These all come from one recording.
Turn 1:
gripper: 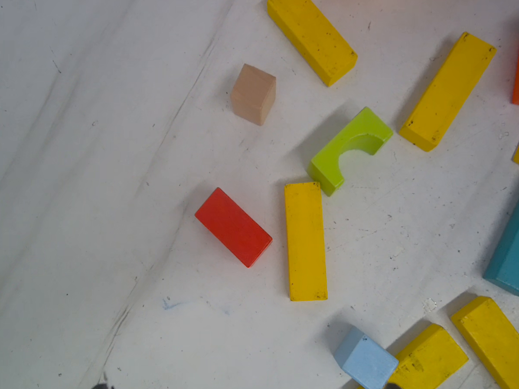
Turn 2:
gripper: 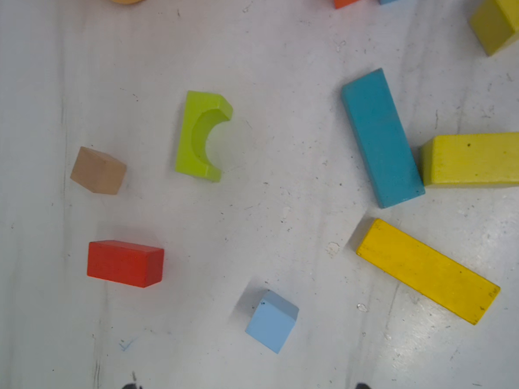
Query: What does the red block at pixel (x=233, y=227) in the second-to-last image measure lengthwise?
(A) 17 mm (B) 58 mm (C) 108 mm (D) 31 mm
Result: (B) 58 mm
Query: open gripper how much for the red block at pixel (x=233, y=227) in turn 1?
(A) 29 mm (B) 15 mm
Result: (A) 29 mm
